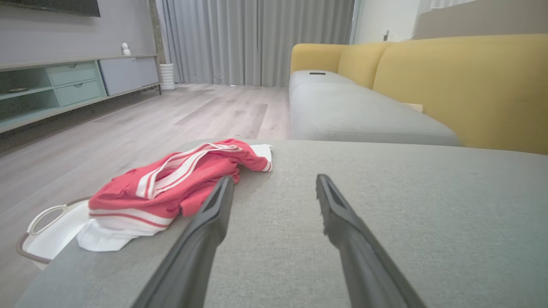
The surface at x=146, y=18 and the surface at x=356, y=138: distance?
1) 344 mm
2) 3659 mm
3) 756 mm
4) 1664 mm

2

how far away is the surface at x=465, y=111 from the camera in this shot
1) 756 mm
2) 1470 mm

1

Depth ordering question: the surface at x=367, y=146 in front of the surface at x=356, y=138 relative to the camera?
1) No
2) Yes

2

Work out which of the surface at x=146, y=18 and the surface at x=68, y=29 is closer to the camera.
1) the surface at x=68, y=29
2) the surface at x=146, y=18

1

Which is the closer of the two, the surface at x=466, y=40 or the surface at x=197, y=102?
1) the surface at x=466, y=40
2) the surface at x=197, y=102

1

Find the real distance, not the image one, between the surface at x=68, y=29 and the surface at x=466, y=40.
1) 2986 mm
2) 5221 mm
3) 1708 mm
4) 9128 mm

1

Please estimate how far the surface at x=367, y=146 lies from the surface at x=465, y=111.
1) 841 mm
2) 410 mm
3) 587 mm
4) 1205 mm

3

